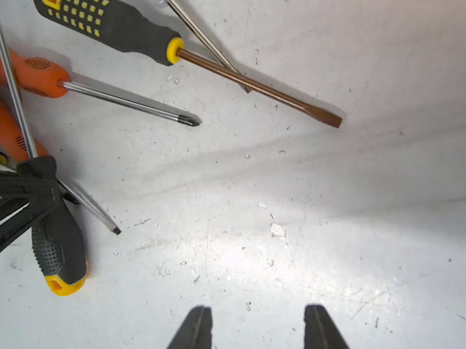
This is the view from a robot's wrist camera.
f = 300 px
The black screwdriver at column 55, row 241 is on the left or the right of the end effector?
left
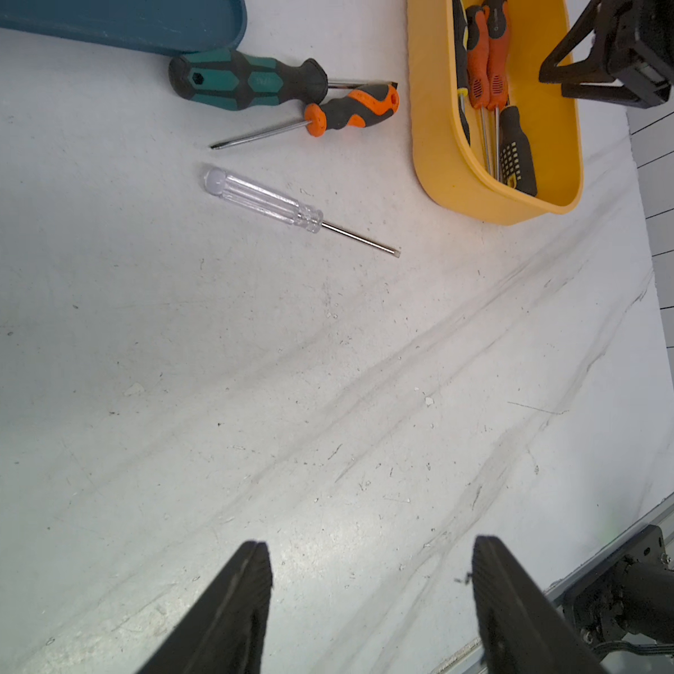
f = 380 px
The green screwdriver at column 251, row 80 is on the left or the right of the end effector?
left
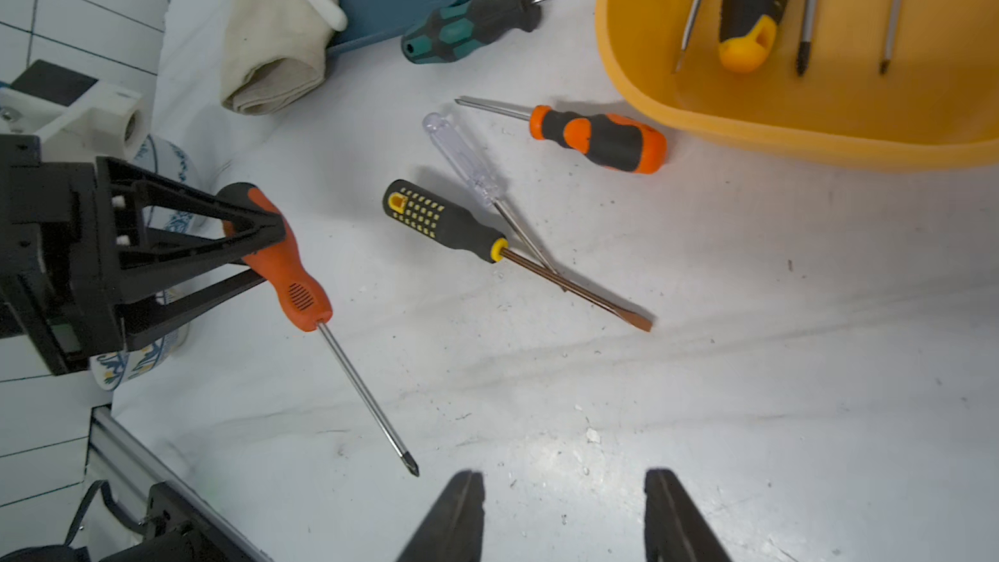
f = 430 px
The orange screwdriver at column 298, row 289 is on the left or the right of the end effector?
left
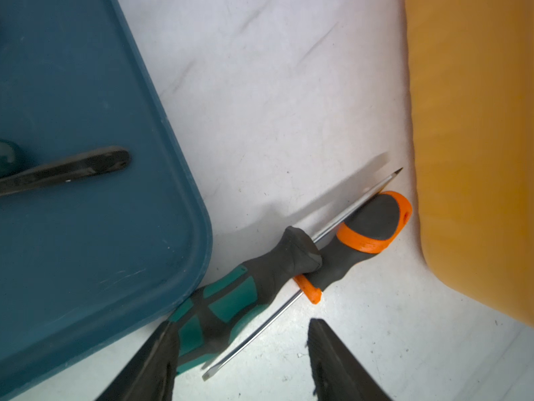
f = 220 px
The orange-and-black handle at column 370, row 226 is on the left or the right of the end effector?
right
